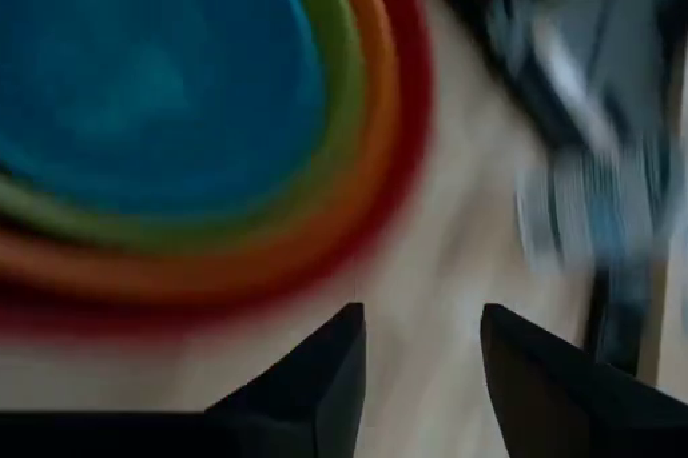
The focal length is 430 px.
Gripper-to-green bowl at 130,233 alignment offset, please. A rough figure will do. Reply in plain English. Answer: You'd go 0.09m to the left and 0.01m up.
